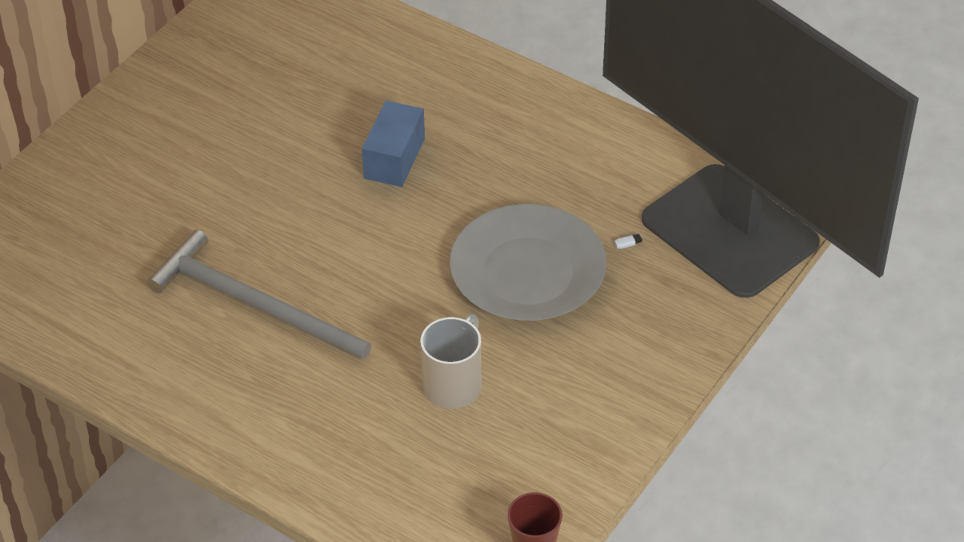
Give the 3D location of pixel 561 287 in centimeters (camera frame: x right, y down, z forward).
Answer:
(11.2, 2.3, 302.2)

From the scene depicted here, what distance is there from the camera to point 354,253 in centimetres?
307.3

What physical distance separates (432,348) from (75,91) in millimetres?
765

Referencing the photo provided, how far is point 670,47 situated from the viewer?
9.719 ft

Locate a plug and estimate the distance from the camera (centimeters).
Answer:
(627, 241), 307.1 centimeters

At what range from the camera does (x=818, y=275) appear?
4.142 metres

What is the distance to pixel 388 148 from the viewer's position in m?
3.124

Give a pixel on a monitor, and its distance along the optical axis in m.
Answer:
(764, 134), 2.899 m

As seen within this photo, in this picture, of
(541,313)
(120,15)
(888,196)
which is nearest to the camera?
(888,196)

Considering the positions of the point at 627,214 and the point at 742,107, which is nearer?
the point at 742,107

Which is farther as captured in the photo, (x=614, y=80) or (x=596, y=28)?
(x=596, y=28)

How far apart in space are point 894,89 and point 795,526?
1.299m

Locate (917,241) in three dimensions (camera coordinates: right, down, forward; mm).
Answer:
(851, -58, 4200)

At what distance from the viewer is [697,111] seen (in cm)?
299.2

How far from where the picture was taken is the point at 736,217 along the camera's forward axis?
121.02 inches

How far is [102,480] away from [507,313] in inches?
45.64

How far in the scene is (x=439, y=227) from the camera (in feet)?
10.187

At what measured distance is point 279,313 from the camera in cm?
297.2

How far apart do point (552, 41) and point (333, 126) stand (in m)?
1.422
